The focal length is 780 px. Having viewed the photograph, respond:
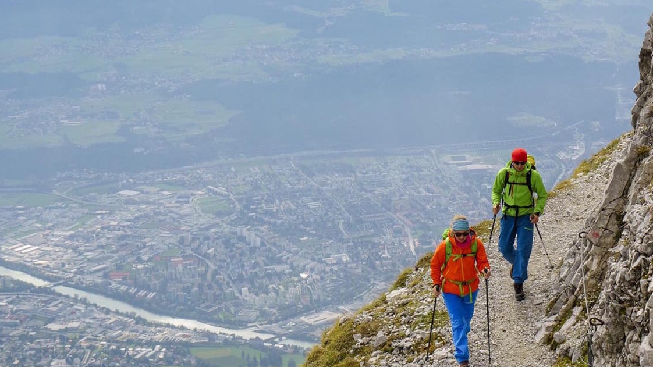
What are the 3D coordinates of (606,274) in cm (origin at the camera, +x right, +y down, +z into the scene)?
(547, 177, 1512)

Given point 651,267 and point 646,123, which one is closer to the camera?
point 651,267

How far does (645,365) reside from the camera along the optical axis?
1172 centimetres

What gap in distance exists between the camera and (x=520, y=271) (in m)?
17.9

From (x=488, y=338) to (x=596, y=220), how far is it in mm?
3456

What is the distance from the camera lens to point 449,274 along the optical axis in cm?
1502

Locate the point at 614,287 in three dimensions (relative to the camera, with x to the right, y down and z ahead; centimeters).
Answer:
(513, 185, 1376)

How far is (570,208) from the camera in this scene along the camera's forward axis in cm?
2494

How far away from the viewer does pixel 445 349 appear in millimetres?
16985

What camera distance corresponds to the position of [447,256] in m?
15.0

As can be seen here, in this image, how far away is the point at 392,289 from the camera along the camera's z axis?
2318cm

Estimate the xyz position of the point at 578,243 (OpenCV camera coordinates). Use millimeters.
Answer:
(5732, 1365, 17602)

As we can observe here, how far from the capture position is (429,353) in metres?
17.2

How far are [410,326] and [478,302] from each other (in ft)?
5.78

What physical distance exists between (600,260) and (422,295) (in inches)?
238

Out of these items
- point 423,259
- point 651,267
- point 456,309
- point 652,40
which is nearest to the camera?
point 651,267

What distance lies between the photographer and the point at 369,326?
66.4ft

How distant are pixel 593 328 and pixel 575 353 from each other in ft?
2.31

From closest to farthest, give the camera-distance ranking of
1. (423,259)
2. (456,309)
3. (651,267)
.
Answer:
(651,267), (456,309), (423,259)

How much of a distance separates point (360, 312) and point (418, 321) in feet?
9.95

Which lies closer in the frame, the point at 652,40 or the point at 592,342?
the point at 592,342

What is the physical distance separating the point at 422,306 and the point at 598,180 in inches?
397

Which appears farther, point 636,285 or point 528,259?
point 528,259
